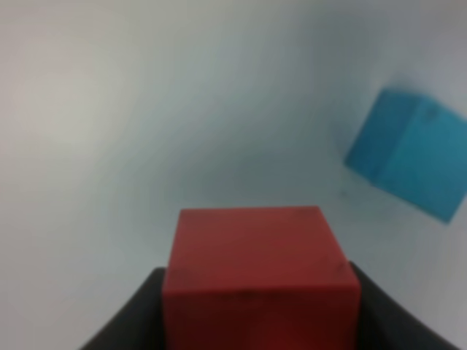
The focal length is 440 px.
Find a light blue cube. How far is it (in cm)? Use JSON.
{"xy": [408, 153], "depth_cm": 18.7}
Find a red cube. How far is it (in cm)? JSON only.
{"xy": [259, 276], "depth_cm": 10.9}
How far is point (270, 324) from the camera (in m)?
0.107
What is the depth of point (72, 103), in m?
0.204
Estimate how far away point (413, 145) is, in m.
0.186
